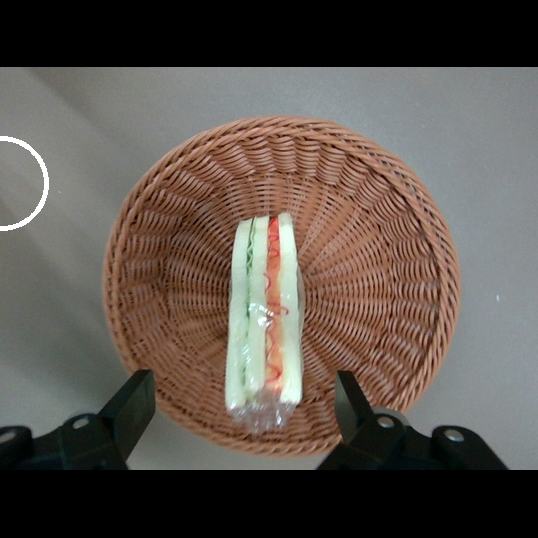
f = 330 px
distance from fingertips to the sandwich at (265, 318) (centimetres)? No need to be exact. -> 7 cm
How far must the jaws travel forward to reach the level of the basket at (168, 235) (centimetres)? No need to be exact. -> 15 cm
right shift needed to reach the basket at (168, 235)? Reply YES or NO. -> NO
